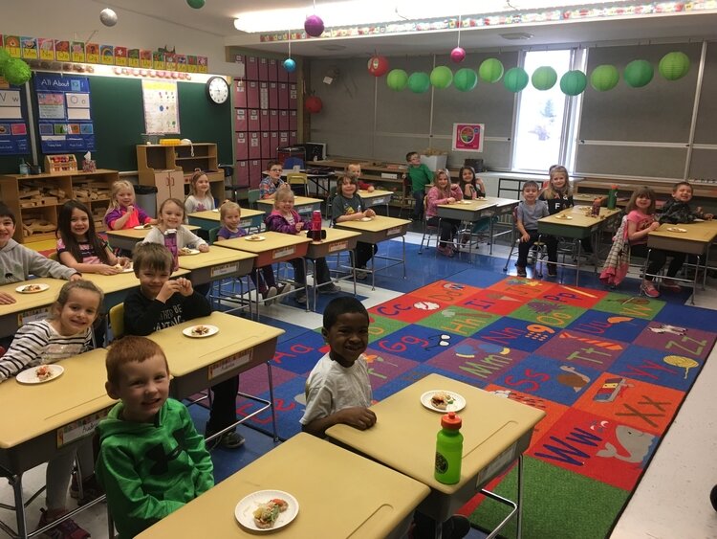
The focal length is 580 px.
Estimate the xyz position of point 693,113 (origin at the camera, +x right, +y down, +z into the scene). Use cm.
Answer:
(511, -238, 886)

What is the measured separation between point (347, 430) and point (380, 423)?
127 millimetres

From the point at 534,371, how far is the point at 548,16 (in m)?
5.20

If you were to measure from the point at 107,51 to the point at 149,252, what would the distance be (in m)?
7.00

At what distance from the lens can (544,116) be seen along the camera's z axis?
10.3m

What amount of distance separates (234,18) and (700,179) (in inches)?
304

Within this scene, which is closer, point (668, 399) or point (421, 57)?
point (668, 399)

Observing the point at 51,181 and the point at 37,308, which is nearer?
the point at 37,308

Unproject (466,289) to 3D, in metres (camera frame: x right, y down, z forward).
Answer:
(1.19, 0.22, 6.43)

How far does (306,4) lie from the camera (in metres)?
8.02

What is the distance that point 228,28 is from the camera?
33.1 feet

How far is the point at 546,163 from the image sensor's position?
10414 mm

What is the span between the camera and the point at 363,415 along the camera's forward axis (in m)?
2.00

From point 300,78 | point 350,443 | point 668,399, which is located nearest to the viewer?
point 350,443

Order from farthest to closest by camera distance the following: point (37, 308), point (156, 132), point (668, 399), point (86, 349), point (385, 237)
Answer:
point (156, 132)
point (385, 237)
point (668, 399)
point (37, 308)
point (86, 349)

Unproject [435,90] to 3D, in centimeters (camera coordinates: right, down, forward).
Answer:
(151, -350, 1137)

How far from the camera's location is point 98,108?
29.3ft

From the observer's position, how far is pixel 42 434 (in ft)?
6.41

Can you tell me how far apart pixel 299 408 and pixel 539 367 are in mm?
1888

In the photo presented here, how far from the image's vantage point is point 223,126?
433 inches

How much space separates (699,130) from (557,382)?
6.73 metres

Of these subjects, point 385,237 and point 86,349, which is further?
point 385,237

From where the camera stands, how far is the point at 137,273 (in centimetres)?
307
